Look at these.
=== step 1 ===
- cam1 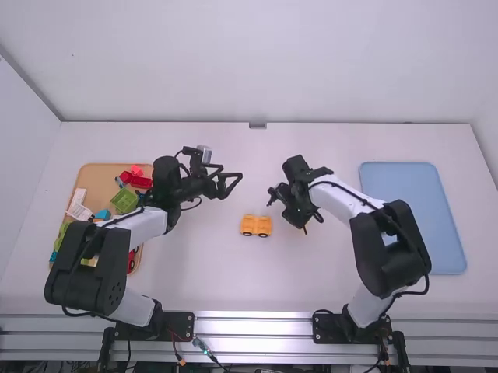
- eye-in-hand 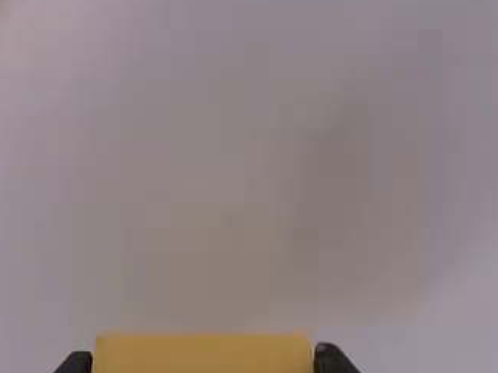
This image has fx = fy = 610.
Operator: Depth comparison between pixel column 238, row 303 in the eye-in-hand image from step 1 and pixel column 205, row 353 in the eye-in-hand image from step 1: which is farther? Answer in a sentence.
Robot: It's pixel column 238, row 303 in the eye-in-hand image from step 1.
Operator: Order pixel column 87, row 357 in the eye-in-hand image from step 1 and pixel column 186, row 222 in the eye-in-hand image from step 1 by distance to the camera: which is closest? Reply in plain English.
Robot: Pixel column 87, row 357 in the eye-in-hand image from step 1, I think.
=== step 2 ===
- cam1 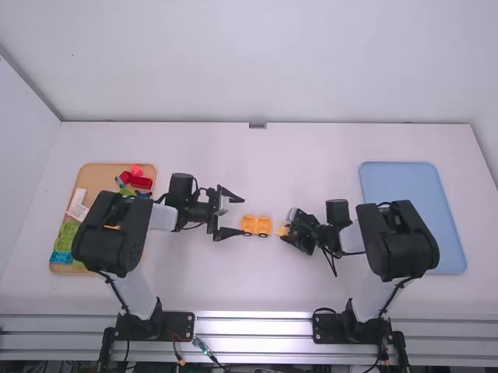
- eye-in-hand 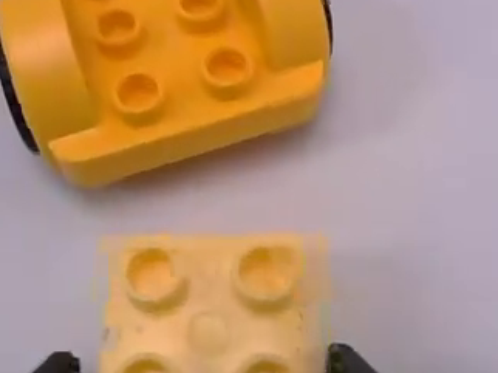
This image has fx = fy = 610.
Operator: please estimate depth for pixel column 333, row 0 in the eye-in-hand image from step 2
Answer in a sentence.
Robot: I'd say 14.5 centimetres.
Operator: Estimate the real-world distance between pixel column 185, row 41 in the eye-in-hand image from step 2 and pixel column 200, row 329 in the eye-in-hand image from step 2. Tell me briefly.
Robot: ~5.3 centimetres
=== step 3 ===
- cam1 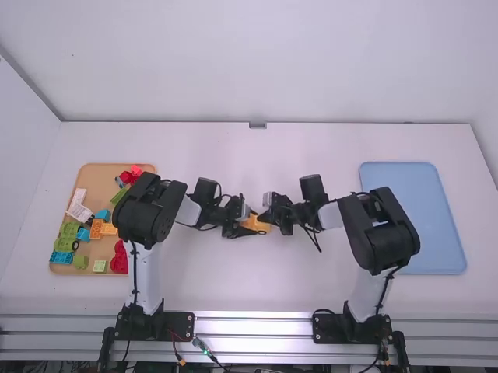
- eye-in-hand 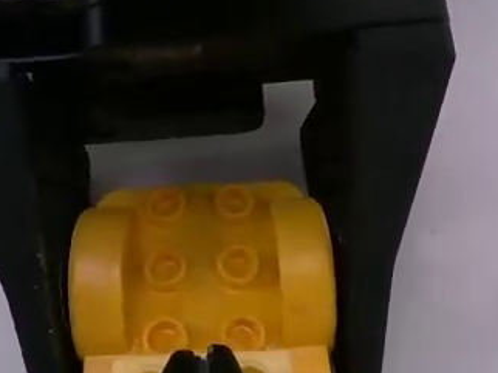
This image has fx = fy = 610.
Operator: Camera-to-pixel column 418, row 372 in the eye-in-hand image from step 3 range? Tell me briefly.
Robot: About 14.3 centimetres from the camera.
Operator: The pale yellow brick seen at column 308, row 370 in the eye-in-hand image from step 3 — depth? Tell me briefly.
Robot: 12.0 centimetres or so.
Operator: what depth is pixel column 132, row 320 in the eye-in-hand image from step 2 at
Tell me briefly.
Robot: Close to 8.8 centimetres.
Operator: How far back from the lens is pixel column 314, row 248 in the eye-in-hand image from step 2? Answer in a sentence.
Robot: That's 11.6 centimetres.
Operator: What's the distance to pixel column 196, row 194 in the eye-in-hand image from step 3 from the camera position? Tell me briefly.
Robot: 13.4 centimetres, roughly.
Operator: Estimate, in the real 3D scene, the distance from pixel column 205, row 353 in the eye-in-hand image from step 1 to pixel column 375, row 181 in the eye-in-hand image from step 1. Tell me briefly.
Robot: Roughly 6.5 centimetres in a straight line.
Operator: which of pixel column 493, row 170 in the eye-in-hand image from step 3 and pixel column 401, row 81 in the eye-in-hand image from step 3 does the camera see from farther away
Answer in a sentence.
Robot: It's pixel column 493, row 170 in the eye-in-hand image from step 3.
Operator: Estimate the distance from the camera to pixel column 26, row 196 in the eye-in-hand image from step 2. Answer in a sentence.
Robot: That's 12.1 centimetres.
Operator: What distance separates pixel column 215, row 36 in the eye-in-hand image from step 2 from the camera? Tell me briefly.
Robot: Approximately 11.2 centimetres.
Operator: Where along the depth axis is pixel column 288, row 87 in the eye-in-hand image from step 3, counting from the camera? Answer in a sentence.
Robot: It's roughly 19.2 centimetres from the lens.
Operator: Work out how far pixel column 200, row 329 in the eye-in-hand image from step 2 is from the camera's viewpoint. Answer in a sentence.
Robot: It's roughly 8.8 centimetres from the lens.
